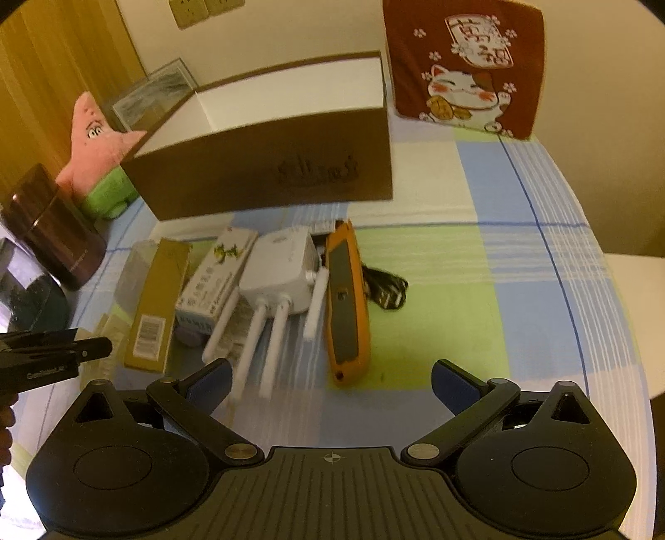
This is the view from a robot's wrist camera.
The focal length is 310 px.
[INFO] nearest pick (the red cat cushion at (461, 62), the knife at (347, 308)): the knife
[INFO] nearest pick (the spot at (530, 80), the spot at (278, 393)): the spot at (278, 393)
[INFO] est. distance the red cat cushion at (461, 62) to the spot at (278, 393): 472mm
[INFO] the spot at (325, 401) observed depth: 230mm
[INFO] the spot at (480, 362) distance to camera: 223mm
